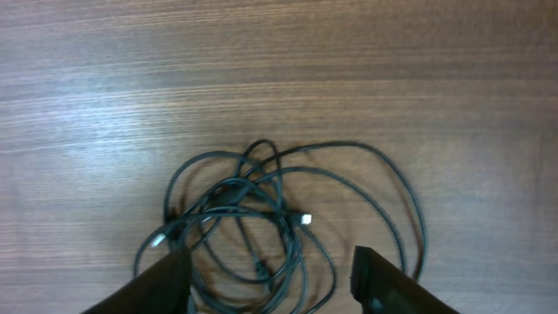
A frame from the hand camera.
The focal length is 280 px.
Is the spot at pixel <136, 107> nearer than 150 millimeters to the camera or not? no
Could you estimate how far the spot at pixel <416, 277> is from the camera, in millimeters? The depth is 229 millimeters.
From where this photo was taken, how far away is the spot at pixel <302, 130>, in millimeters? About 235 millimeters from the camera.
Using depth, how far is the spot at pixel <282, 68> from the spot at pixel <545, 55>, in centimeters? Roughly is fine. Looks like 21 centimeters.
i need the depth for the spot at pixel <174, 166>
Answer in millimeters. The camera is 242 millimeters from the spot at pixel <174, 166>.
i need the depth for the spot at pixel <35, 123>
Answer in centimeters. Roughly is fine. 25 centimeters or so.
